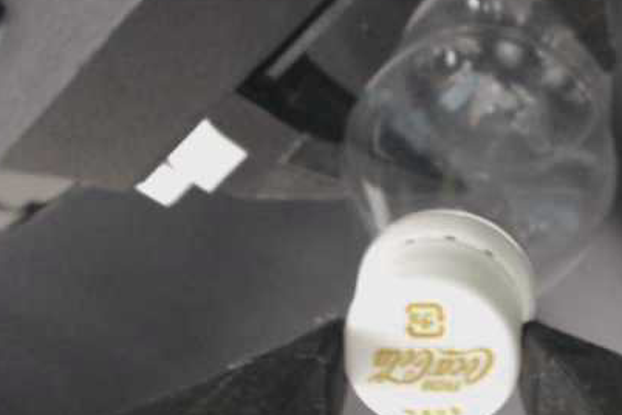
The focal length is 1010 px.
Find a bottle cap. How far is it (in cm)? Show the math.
Location: (434, 342)
Endpoints: (350, 305), (519, 336)
Apparent span = √((519 − 350)² + (336 − 305)²) = 172 px
Actual span ≈ 2.6 cm
Depth = focal length × actual span / apparent span = 1010 × 2.6 / 172 = 15.3 cm
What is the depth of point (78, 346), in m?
0.379
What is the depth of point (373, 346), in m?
0.154
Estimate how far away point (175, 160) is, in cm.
22.7
